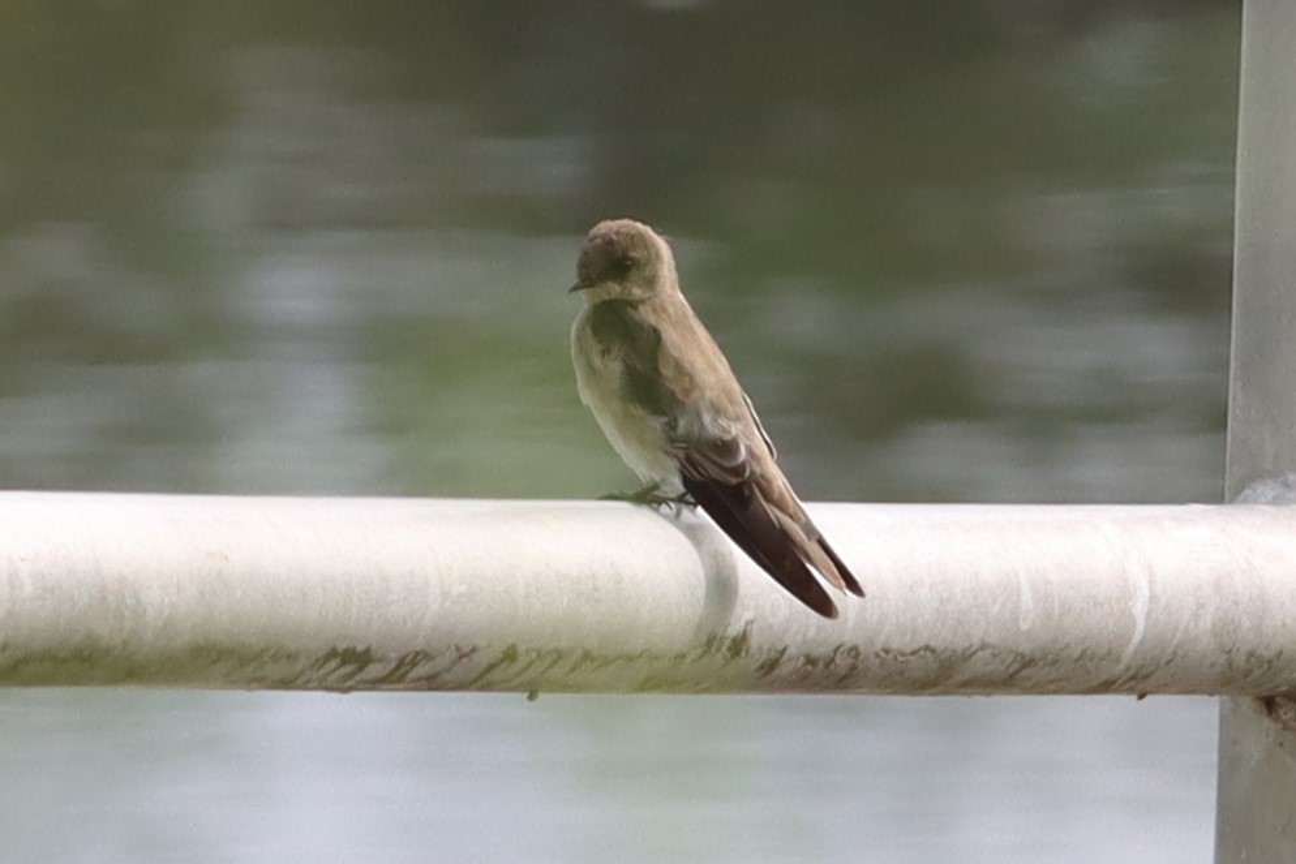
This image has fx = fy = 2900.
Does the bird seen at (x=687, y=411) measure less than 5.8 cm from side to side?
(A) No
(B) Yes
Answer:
B
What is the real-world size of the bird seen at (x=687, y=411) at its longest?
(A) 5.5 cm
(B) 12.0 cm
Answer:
B
